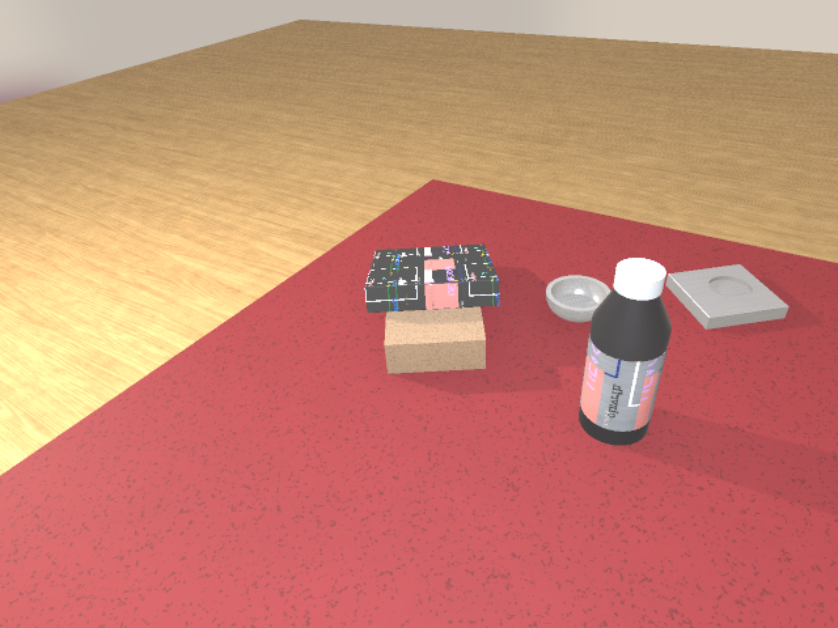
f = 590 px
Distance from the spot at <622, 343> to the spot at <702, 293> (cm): 22.5 centimetres
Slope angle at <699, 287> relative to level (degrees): 0 deg
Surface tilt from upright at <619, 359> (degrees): 1 deg
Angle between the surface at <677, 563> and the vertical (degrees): 90 deg
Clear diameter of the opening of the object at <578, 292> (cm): 5.1 centimetres
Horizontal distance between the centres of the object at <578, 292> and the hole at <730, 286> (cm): 14.6 centimetres
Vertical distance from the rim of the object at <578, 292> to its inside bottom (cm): 1.6 centimetres
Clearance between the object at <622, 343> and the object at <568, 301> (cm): 8.9 centimetres
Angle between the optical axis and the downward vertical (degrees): 54 deg
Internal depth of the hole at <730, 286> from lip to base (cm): 0.4 centimetres
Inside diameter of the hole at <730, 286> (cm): 3.8 centimetres
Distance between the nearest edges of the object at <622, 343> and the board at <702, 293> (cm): 12.7 centimetres
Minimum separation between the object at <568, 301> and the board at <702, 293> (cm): 7.1 centimetres
